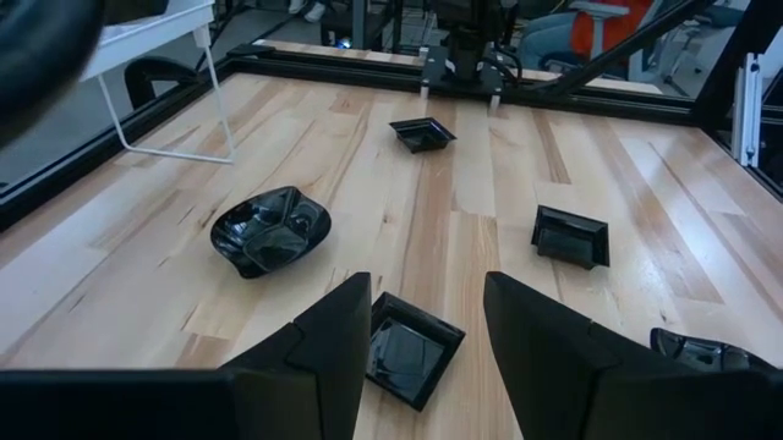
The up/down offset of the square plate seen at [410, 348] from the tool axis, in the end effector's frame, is one hundred four millimetres down.
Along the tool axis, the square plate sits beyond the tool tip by one hundred eleven millimetres.
